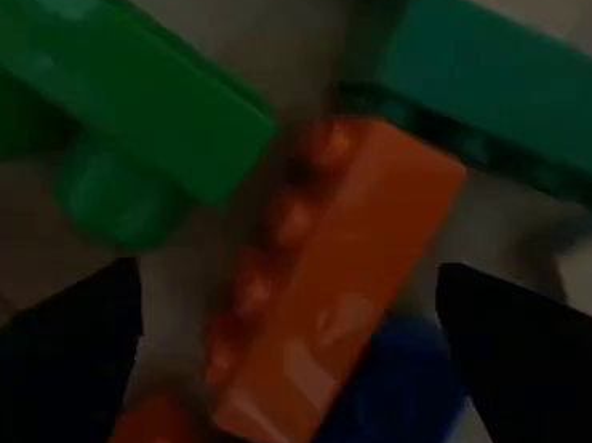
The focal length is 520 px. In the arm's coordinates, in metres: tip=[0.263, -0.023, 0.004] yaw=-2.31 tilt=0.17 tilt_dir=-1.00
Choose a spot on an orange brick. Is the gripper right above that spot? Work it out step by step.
Orange brick: at (332, 275)
Where the gripper would land: (297, 278)
Error right in the picture: about 0.004 m
Error up in the picture: about 0.006 m
Picture right, in the arm's axes = (cos(yaw), sin(yaw)) = (cos(-2.31), sin(-2.31)) = (-0.674, -0.739)
Picture up, in the arm's axes = (-sin(yaw), cos(yaw)) = (0.739, -0.674)
Move = error right * picture right + error up * picture up = 0.004 * (-0.674, -0.739) + 0.006 * (0.739, -0.674) = (0.002, -0.007) m
Goal = tip + move = (0.263, -0.023) + (0.002, -0.007) = (0.265, -0.030) m
Length of the move = sqrt(0.002^2 + (-0.007)^2) = 0.007 m
Lined up (within 0.02 m)? 0.007 < 0.02, so yes
